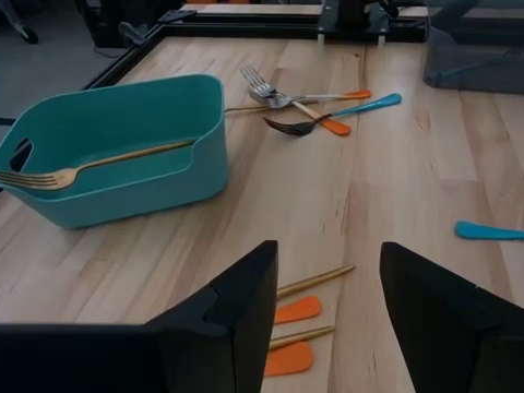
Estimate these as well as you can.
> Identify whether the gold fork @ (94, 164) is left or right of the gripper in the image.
left
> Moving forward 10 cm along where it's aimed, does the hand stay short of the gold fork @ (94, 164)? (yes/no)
Yes
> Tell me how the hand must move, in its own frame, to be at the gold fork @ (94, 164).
Left: 21.6 cm, then down: 3.0 cm, then forward: 24.0 cm
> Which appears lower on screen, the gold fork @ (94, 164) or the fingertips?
The fingertips
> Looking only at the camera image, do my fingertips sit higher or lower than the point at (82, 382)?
Higher
